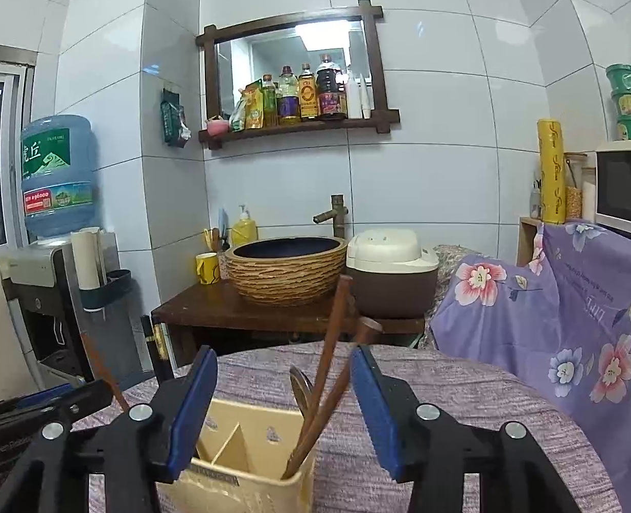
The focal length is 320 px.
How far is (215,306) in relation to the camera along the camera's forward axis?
0.893 m

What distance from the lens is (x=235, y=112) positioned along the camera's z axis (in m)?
1.074

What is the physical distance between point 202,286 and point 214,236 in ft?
0.732

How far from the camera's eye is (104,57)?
762 mm

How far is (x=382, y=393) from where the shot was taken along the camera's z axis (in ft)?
0.266

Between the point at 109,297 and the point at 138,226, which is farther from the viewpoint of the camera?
the point at 138,226

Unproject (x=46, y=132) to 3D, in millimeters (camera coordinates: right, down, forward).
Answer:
(-773, -386, 615)

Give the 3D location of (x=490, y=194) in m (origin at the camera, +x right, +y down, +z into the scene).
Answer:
(0.681, -0.242, 1.069)

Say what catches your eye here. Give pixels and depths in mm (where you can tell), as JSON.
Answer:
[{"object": "woven basin", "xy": [286, 269], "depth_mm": 800}, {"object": "metal spoon", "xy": [301, 387], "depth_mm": 194}, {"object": "floral purple cloth", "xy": [590, 330]}, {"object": "rice cooker", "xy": [391, 269], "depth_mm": 693}, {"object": "cream plastic utensil holder", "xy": [253, 499], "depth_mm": 167}]

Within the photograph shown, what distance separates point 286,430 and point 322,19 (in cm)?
131.4

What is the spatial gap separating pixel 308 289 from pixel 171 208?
56.4 centimetres

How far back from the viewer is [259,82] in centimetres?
103.5

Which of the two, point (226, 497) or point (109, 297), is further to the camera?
point (109, 297)

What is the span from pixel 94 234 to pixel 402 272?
800mm

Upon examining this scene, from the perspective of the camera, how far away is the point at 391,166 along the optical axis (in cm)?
111.1

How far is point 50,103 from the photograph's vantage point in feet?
2.668

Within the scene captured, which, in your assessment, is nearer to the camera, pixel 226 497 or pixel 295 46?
pixel 226 497

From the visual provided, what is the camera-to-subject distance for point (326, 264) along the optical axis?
0.845 m
